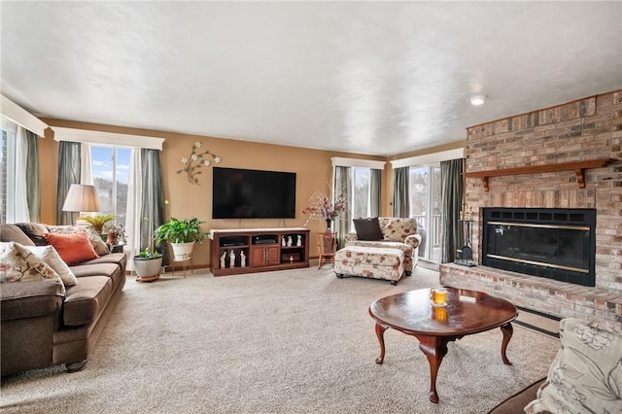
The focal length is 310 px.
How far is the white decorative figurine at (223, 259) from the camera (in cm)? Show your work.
Opposite edges: (223, 251), (222, 269)
Actual size: about 28.7 cm
Size in pixels = sqrt((223 - 222)^2 + (269 - 251)^2) = 18 px
Distance = focal length * actual size / size in pixels = 310 * 28.7 / 18 = 494.3 cm
